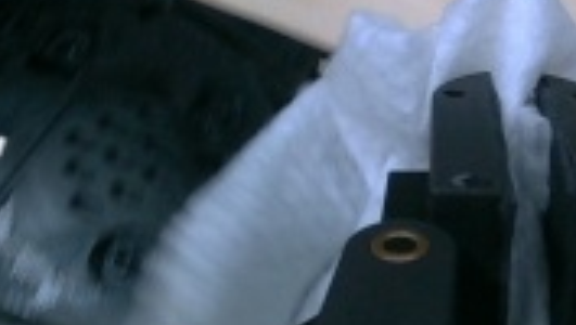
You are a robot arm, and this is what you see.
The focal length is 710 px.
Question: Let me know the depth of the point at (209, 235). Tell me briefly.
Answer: Estimated at 9.7 cm.

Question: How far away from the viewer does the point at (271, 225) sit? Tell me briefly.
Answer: Maybe 9.5 cm.

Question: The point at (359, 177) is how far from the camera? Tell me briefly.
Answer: Its depth is about 9.6 cm.

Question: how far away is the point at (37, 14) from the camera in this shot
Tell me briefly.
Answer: It's about 13.7 cm away.

